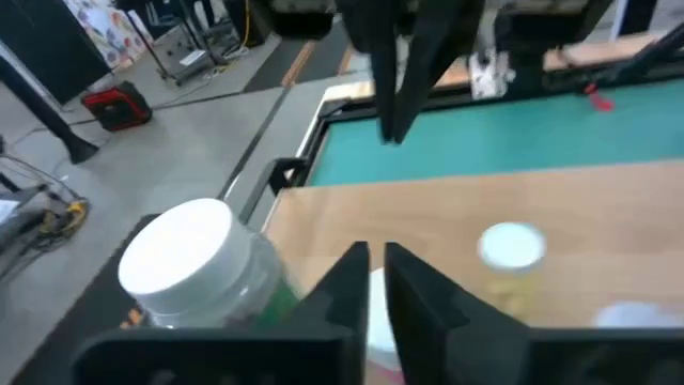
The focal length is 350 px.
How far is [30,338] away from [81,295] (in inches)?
12.24

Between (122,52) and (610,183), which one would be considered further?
(122,52)

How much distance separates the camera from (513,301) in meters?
0.198

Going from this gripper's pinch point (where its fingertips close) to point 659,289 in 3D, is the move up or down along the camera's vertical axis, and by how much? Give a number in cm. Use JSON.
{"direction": "down", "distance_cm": 3.1}

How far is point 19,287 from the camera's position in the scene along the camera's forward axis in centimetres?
208.1

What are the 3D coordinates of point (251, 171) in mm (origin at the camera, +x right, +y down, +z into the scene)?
(-608, -157, 2258)

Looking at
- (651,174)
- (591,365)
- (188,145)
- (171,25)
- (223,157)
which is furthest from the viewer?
(171,25)

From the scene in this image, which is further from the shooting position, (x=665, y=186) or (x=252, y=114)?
(x=252, y=114)

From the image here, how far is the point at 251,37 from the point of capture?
13.458 feet

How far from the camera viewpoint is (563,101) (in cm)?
54.8

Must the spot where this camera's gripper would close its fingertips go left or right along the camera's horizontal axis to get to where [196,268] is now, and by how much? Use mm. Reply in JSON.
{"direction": "left", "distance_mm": 65}

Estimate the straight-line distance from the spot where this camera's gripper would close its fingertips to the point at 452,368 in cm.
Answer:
5.6

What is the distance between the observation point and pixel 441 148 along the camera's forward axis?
0.552 metres

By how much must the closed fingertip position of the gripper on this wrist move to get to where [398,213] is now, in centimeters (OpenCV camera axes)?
(3.2, -0.5, 16.6)

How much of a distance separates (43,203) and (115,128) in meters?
1.050

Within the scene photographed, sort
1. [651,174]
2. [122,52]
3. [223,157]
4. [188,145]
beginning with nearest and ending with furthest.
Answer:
[651,174] → [223,157] → [188,145] → [122,52]

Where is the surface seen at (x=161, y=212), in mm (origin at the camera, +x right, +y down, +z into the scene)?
(-1185, 107, 2229)

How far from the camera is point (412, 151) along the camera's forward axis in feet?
1.859

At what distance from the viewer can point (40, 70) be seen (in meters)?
3.643

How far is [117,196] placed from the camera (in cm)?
254.7

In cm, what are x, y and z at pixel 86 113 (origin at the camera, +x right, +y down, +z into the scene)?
(-293.5, -92.7, 388.1)

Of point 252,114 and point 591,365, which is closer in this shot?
point 591,365

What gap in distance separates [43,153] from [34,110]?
0.881 metres

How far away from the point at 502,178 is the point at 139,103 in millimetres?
3845

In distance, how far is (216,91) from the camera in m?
3.468

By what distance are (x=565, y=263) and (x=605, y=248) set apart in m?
0.026

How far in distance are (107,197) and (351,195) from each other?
2889mm
